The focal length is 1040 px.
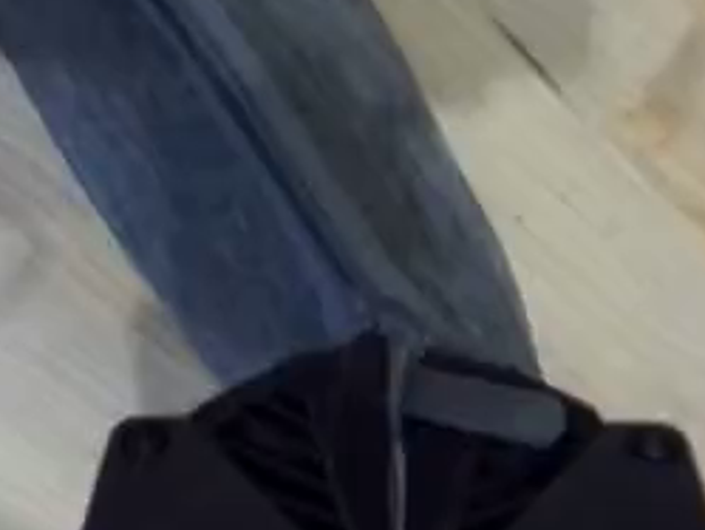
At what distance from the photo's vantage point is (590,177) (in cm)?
31.7

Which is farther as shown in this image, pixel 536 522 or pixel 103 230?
pixel 103 230

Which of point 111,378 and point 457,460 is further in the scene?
point 111,378

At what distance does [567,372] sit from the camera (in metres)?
0.330

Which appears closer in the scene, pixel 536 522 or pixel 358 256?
pixel 536 522

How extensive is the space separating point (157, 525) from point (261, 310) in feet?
0.302

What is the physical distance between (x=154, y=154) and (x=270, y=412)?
0.091 metres

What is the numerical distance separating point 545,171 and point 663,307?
0.203ft

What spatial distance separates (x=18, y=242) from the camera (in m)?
0.291

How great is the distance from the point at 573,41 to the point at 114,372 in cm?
16.6

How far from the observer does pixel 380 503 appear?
157 mm

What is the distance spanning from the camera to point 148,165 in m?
0.244

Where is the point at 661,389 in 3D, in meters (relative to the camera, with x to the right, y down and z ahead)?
(0.102, 0.041, 0.337)

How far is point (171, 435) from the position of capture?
6.51 inches

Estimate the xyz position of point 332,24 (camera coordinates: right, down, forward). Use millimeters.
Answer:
(-4, -53, 230)

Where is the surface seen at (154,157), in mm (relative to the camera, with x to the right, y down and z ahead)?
(-46, -25, 242)

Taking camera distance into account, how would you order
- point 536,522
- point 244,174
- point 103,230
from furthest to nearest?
1. point 103,230
2. point 244,174
3. point 536,522

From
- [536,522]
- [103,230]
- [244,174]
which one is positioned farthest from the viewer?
[103,230]

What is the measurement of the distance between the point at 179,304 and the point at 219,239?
3.1 cm

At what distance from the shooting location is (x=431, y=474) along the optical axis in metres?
0.165

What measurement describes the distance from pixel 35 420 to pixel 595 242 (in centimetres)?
17.7

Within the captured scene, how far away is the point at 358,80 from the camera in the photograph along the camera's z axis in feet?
0.746

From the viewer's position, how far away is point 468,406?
0.173 meters
